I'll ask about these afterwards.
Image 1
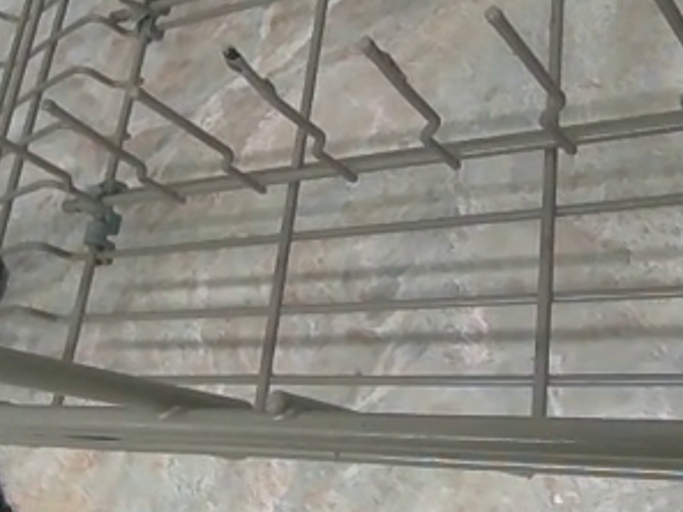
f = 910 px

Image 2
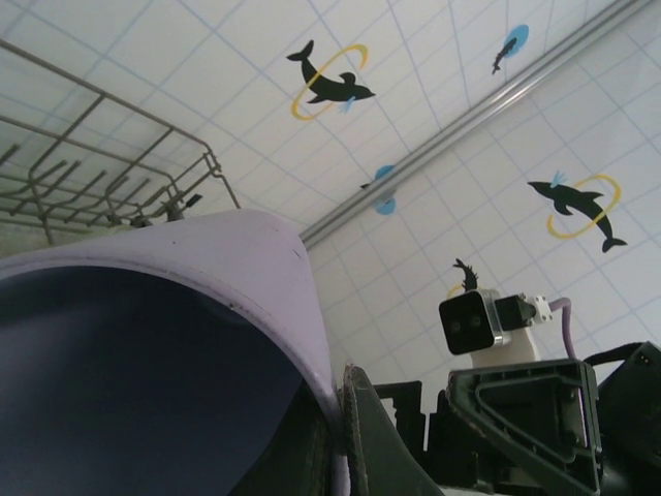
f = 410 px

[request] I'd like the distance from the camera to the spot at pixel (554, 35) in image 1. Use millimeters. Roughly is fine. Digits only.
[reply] 352
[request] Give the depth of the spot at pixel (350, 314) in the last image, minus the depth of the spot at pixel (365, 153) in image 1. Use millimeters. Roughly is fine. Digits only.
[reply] 480
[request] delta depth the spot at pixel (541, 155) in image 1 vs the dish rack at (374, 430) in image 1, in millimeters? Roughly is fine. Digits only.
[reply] 176
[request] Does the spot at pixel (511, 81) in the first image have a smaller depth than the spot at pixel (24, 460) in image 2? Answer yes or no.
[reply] No
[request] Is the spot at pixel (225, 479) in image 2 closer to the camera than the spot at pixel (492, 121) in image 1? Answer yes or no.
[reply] Yes
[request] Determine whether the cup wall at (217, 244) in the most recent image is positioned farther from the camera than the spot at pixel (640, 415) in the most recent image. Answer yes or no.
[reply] No
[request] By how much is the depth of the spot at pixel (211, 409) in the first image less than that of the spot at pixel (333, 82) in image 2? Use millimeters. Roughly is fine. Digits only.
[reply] 355
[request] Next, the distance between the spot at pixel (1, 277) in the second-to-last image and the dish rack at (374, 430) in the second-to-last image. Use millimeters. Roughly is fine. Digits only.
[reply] 387
